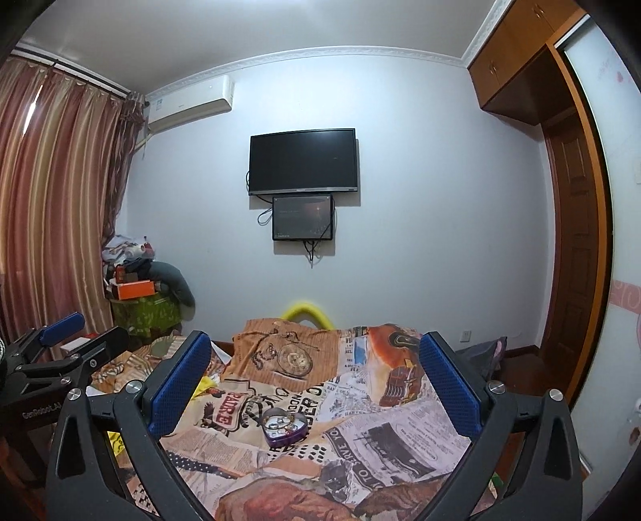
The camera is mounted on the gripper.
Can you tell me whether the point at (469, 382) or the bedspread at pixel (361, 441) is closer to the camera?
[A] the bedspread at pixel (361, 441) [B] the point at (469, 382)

B

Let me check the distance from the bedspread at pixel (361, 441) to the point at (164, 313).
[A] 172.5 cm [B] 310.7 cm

A

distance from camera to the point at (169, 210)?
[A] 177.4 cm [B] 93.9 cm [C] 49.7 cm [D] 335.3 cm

A

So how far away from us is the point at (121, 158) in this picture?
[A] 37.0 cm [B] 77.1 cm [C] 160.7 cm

C

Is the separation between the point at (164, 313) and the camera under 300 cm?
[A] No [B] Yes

B

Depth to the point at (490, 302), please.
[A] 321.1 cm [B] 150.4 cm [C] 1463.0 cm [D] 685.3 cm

B

